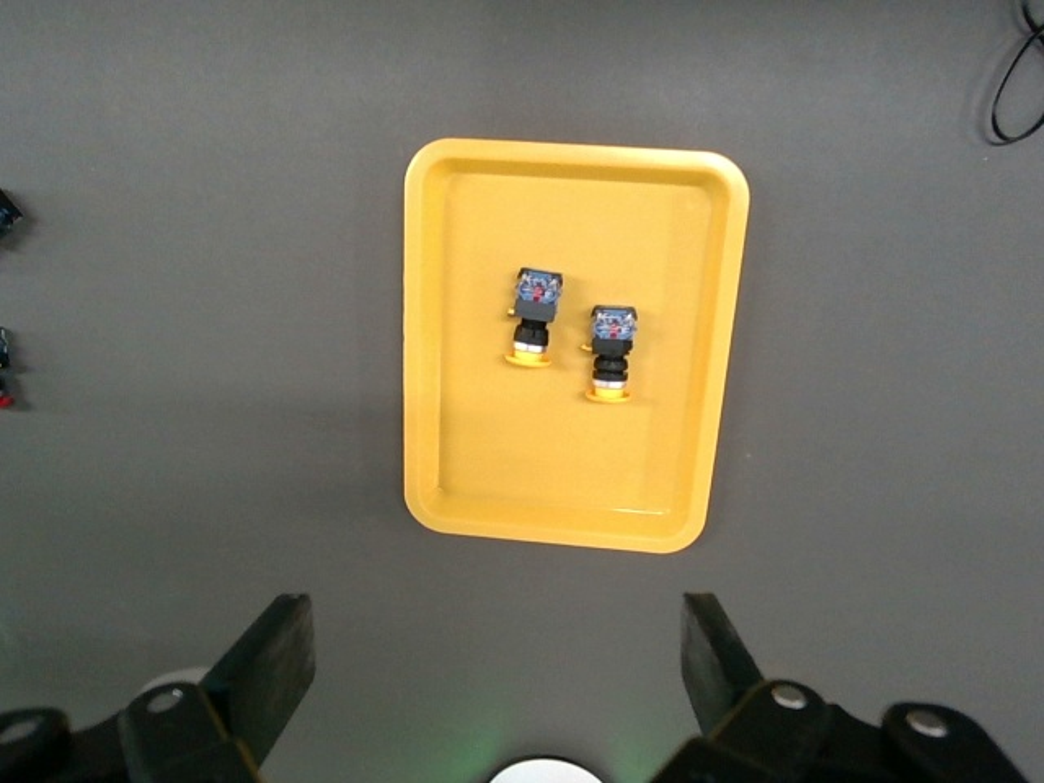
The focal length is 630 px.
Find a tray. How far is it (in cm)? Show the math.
Pixel: (457, 457)
Opposite edges: (551, 541), (580, 146)
Apparent span = sqrt((580 - 551)^2 + (541 - 146)^2) = 396 px
Actual span ≈ 33.4 cm
Depth = focal length * actual span / apparent span = 630 * 33.4 / 396 = 53.1 cm
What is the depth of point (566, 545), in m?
0.59
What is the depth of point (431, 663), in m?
0.64
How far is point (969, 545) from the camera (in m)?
0.55
